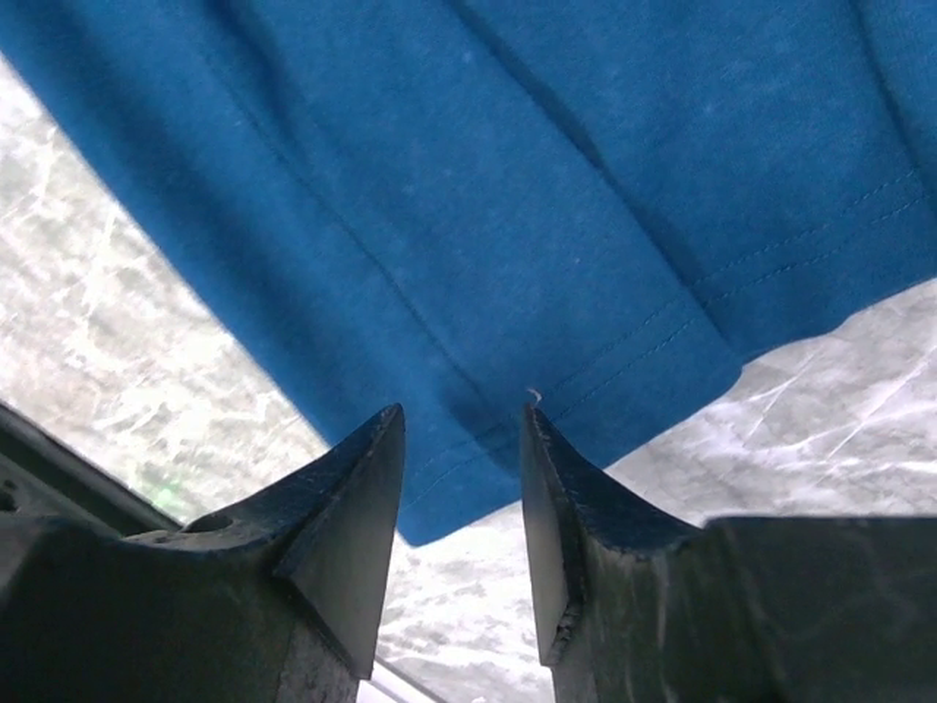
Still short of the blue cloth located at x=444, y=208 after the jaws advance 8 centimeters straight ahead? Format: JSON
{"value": false}
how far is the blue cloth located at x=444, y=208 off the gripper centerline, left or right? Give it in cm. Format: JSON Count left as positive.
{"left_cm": 0.4}
